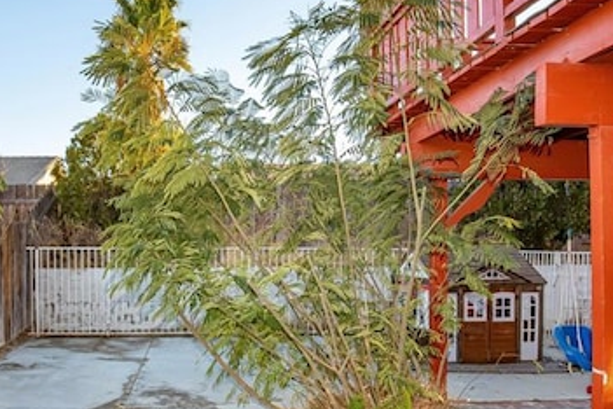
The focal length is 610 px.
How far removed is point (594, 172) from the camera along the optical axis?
3.43 m

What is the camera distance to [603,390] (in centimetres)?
335

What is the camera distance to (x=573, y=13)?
320 centimetres

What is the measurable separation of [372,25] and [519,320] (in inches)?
211

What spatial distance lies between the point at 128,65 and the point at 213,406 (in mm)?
3164

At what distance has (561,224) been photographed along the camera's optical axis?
14.0 m

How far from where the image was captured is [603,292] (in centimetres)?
337

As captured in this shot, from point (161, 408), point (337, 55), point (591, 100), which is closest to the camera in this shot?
point (591, 100)

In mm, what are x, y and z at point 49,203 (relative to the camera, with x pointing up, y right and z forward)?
(31, -5211, 11819)

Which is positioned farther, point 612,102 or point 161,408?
point 161,408

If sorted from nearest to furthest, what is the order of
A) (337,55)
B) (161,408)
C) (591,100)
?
(591,100) < (337,55) < (161,408)

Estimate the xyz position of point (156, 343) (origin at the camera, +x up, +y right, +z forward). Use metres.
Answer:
(-2.15, -2.32, 9.13)

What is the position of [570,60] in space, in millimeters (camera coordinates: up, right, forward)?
(711, 1286, 3354)

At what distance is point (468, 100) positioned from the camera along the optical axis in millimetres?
4692

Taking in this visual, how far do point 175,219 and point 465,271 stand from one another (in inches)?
75.3

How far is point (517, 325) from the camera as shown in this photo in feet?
26.6

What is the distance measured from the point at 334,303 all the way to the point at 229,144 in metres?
1.27

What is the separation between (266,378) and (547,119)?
7.51ft

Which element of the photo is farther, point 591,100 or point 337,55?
point 337,55

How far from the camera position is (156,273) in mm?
3855

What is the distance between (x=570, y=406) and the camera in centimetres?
589

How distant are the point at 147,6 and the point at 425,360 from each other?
991 centimetres

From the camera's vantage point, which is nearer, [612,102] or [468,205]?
[612,102]
